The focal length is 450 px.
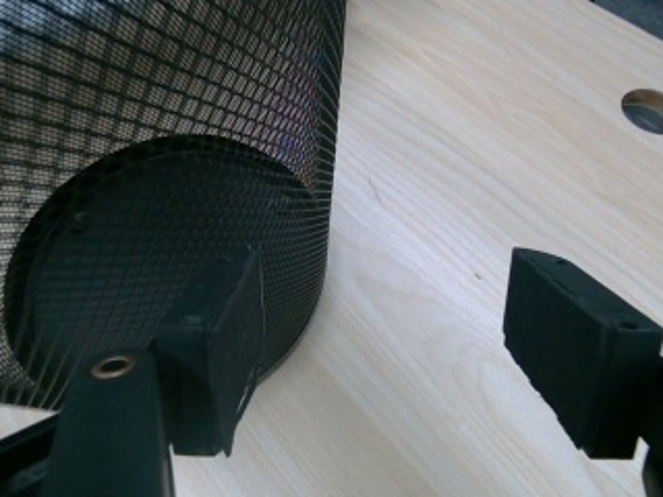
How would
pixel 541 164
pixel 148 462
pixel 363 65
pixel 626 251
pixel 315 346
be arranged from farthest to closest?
pixel 363 65 > pixel 541 164 > pixel 626 251 > pixel 315 346 > pixel 148 462

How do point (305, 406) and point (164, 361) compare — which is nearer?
point (164, 361)

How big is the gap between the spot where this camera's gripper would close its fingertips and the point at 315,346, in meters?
0.162

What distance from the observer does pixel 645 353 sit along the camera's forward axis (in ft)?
0.219

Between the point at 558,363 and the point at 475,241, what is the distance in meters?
0.225

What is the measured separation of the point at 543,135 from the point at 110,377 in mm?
352

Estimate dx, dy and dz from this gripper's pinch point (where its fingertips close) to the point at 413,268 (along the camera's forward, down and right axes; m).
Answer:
(0.176, 0.006, 0.040)

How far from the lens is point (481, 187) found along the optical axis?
12.47 inches

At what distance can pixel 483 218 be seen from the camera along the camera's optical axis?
304 millimetres

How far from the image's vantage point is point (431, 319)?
0.889 ft

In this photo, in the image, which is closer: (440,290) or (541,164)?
(440,290)

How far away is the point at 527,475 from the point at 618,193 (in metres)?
0.205

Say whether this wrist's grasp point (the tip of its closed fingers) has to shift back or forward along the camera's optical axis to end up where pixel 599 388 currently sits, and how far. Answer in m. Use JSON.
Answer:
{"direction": "back", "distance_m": 0.043}

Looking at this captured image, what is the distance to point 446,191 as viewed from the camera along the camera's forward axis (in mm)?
315

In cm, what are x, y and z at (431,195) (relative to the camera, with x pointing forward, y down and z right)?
(31.4, -3.7, 7.1)

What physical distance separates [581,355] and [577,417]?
0.011 metres

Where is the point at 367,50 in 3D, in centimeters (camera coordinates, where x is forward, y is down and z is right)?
(38.6, -17.1, 3.2)

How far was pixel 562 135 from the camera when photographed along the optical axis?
33.9 cm

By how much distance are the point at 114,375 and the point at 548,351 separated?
74 millimetres

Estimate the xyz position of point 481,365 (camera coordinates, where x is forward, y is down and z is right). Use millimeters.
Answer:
(257, 68, 87)

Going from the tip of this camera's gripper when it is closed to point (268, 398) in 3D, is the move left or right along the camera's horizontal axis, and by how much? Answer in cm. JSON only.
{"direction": "left", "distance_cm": 4.7}

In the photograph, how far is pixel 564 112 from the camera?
350 mm

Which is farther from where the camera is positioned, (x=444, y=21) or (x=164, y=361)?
(x=444, y=21)

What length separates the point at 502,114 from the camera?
0.349 meters

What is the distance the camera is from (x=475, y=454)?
235 mm

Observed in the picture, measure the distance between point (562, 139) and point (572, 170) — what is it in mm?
30

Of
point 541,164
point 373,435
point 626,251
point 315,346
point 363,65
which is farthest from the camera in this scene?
point 363,65
